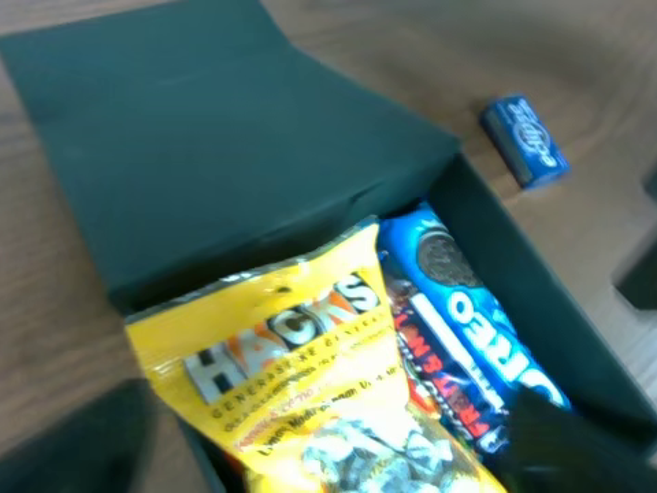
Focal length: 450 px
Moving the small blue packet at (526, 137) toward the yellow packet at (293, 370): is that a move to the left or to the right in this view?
left
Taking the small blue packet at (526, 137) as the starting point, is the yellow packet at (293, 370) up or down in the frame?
down
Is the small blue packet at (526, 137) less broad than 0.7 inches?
No.
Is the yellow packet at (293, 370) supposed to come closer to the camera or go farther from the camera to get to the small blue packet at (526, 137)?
farther
